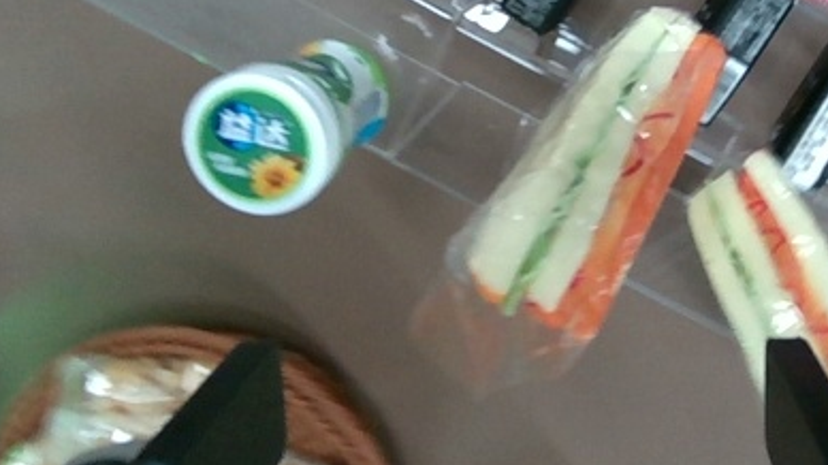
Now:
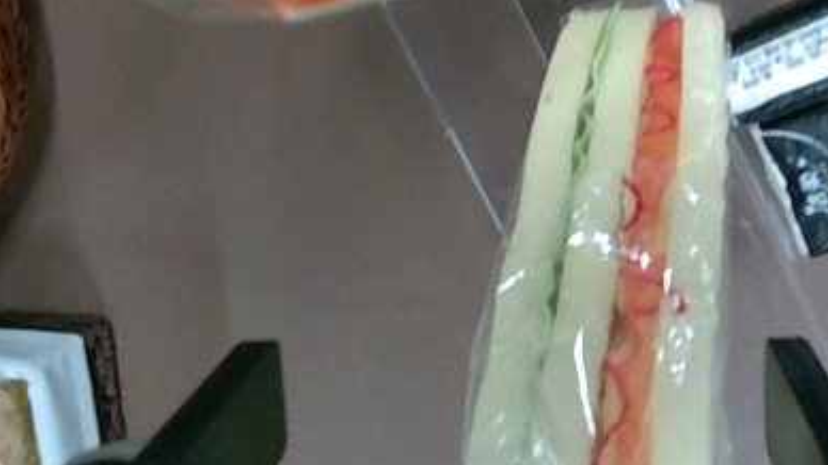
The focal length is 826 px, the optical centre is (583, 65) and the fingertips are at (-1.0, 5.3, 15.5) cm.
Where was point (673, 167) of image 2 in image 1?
[799, 259]
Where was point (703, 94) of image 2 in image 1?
[784, 199]
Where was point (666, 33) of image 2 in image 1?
[744, 182]
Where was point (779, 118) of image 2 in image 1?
out of view
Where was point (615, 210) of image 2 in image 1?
[786, 303]
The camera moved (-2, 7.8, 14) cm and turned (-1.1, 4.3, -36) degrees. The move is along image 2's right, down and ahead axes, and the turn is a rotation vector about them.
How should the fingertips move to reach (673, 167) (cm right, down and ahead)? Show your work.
Same point in image 1: (799, 259)
Lens distortion: small
Without the rotation = (799, 259) rotated by (1.1, -4.3, 36) degrees = (590, 311)
Parallax in y = 311 - 167 = 144 px
Pixels from centre = 311 - 65 = 246 px
Depth = (focal length * move down - pixels from centre * move ahead) / parallax = (826 * 7.8 - 246 * 14) / 144 = (6442.8 - 3444) / 144 = 2998.8 / 144 = 20.8 cm
Right of the camera = (x - centre x) * depth / focal length = (673 - 583) * 20.8 / 826 = 2.3 cm
Down from the camera = (y - centre y) * depth / focal length = (167 - 65) * 20.8 / 826 = 2.6 cm
Offset = (right, down, depth) - fingertips = (2.3, 2.6, 20.8) - (-1.0, 5.3, 15.5) = (3.3, -2.7, 5.3) cm
Between the fingers? no
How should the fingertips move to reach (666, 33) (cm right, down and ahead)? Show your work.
Same point in image 1: (744, 182)
Lens distortion: small
Without the rotation = (744, 182) rotated by (1.1, -4.3, 36) degrees = (591, 219)
Parallax in y = 219 - 33 = 186 px
Pixels from centre = 219 - 65 = 154 px
Depth = (focal length * move down - pixels from centre * move ahead) / parallax = (826 * 7.8 - 154 * 14) / 186 = (6442.8 - 2156) / 186 = 4286.8 / 186 = 23.0 cm
Right of the camera = (x - centre x) * depth / focal length = (666 - 583) * 23.0 / 826 = 2.3 cm
Down from the camera = (y - centre y) * depth / focal length = (33 - 65) * 23.0 / 826 = -0.9 cm
Offset = (right, down, depth) - fingertips = (2.3, -0.9, 23.0) - (-1.0, 5.3, 15.5) = (3.3, -6.2, 7.5) cm
Between the fingers? no
